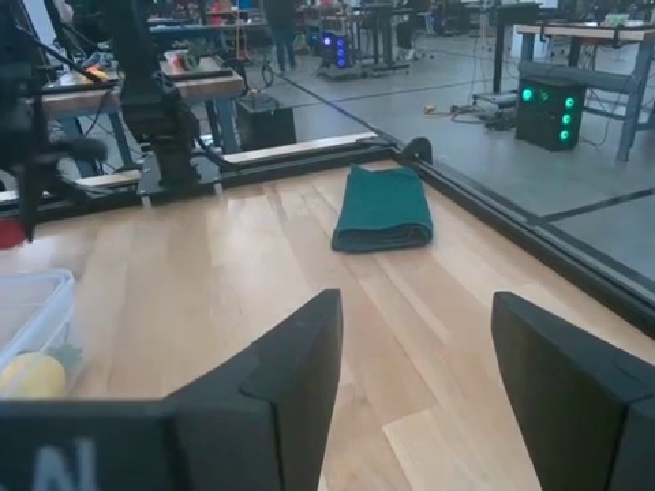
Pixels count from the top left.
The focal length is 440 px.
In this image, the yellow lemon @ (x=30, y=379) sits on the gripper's left.
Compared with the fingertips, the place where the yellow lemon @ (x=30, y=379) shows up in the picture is lower.
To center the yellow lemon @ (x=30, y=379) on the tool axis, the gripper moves 0.245 metres left and 0.134 metres down.
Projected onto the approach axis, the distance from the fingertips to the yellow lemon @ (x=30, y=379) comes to 0.146 metres.
